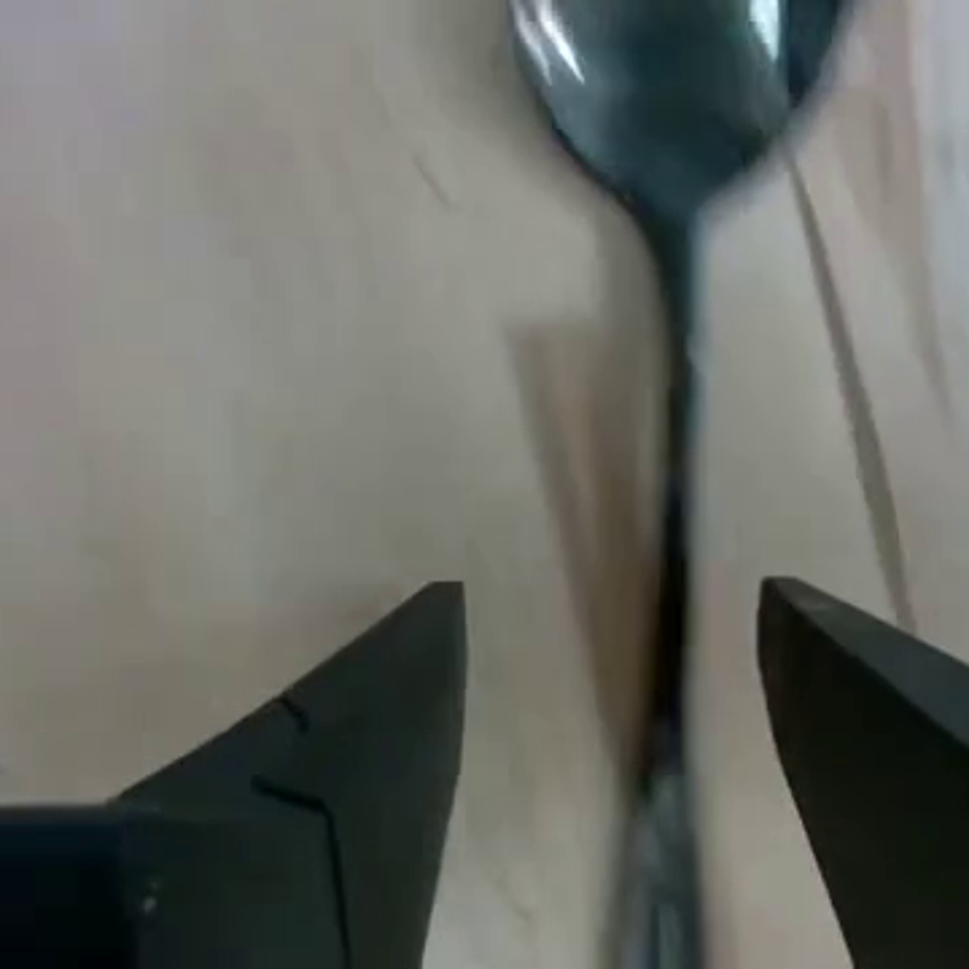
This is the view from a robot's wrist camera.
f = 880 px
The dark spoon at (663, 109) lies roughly 6.8 cm from the fingertips.
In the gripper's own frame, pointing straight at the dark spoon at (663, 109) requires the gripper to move up.
